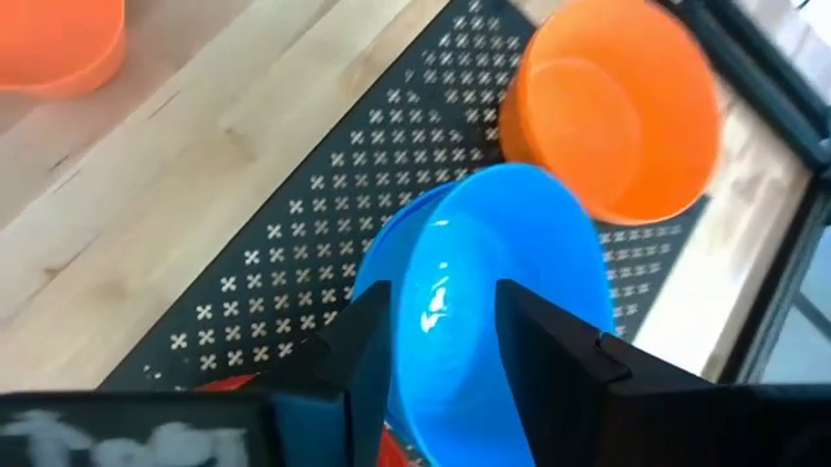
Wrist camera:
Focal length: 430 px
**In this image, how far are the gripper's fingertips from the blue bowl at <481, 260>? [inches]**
3.9 in.

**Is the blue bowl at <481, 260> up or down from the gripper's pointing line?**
Down.

